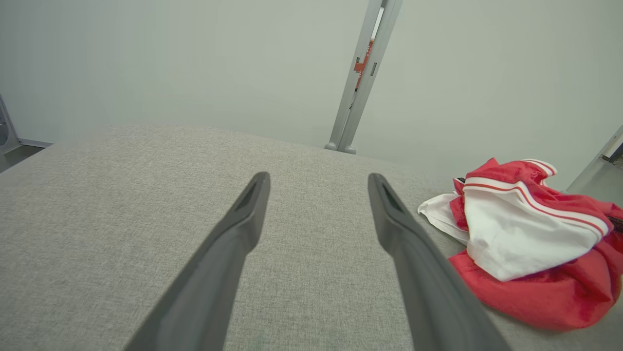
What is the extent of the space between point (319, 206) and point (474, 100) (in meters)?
0.701

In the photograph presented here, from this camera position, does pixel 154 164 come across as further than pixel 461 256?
Yes

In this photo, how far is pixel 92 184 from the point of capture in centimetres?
24.1

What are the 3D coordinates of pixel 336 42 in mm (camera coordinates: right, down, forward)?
(65, -326, 613)

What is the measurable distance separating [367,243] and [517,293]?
0.139 meters

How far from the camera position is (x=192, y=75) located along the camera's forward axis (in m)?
0.638

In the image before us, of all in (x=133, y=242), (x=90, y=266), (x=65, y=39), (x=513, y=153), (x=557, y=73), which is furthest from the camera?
(x=513, y=153)

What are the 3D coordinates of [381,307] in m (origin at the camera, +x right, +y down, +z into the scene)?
(0.058, 0.115, 0.195)

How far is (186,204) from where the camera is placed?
243 millimetres

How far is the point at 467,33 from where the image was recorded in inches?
24.15

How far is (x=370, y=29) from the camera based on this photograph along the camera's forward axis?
60.0cm

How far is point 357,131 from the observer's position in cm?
75.2

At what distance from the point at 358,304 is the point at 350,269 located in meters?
0.032

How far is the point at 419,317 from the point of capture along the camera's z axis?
0.189ft

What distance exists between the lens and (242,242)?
0.076 meters

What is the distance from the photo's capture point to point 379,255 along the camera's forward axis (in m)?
0.238

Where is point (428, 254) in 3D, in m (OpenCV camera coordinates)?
(0.032, 0.024, 0.065)

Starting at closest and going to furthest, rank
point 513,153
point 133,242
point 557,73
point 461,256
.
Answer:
point 133,242 < point 461,256 < point 557,73 < point 513,153

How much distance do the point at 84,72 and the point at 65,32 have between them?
3.95 inches

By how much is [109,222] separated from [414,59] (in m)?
0.725

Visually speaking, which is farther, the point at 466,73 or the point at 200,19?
the point at 466,73

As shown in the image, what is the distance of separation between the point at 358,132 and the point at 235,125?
0.382 metres

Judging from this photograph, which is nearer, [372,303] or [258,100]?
[372,303]
